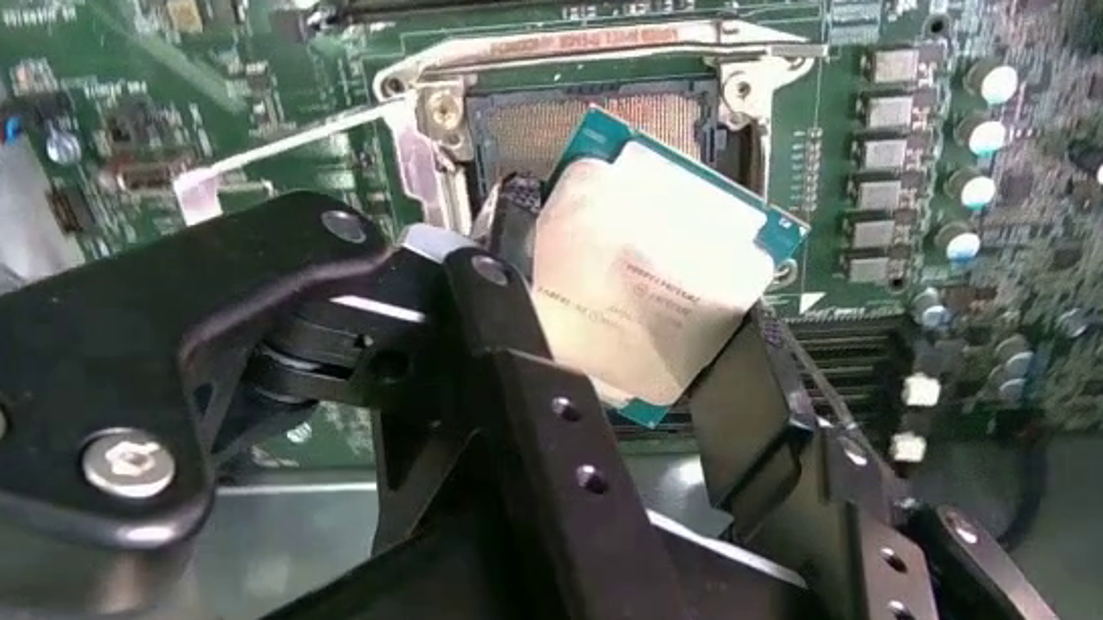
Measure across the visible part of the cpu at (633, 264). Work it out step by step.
Actual size ≈ 4.4 cm
Edges: (538, 211), (738, 323)
Size in pixels = √((738 - 538)² + (323 - 211)²) = 229 px
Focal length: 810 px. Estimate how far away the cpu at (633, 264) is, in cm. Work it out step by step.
Distance from the camera = focal length · actual size / size in pixels = 810 · 4.4 / 229 = 15.6 cm
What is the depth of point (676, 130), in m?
0.193
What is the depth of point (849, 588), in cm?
9.1
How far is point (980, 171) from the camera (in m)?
0.198
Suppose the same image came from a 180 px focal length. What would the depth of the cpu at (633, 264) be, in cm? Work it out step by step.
Distance from the camera = focal length · actual size / size in pixels = 180 · 4.4 / 229 = 3.5 cm
